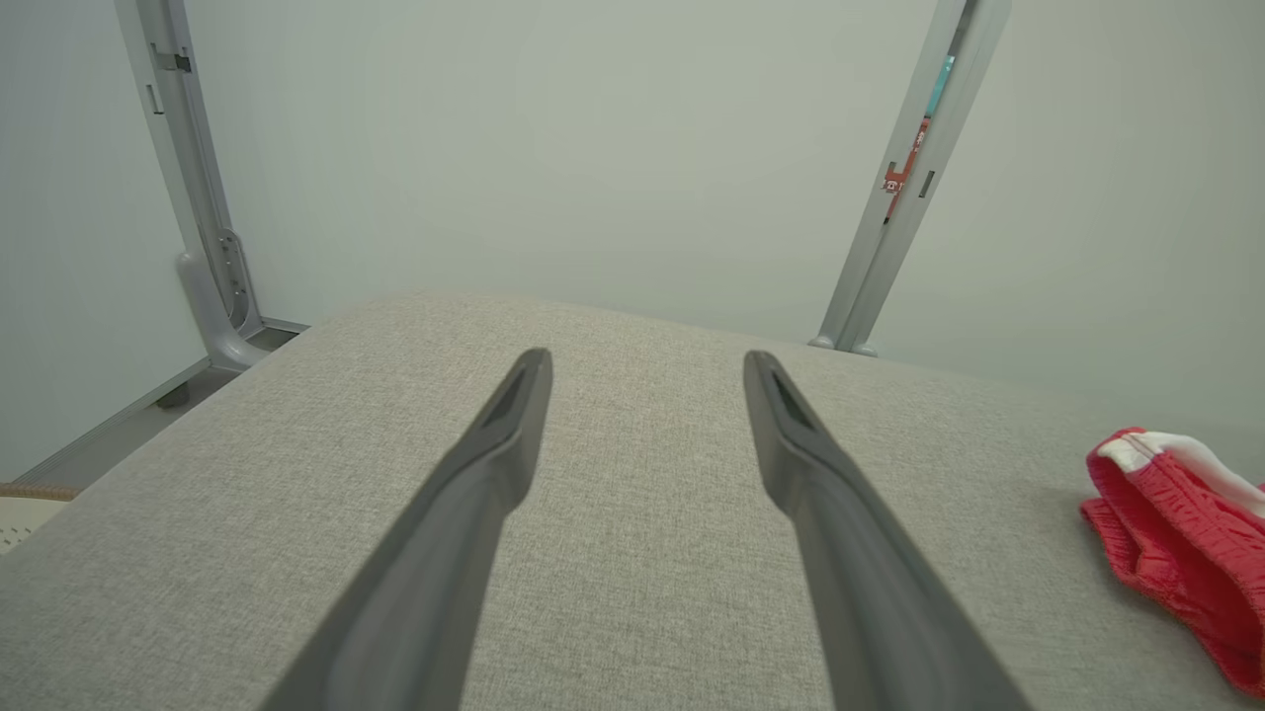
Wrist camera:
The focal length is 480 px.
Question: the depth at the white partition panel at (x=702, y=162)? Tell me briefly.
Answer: From the viewpoint of this photo, the white partition panel at (x=702, y=162) is 25.3 in away.

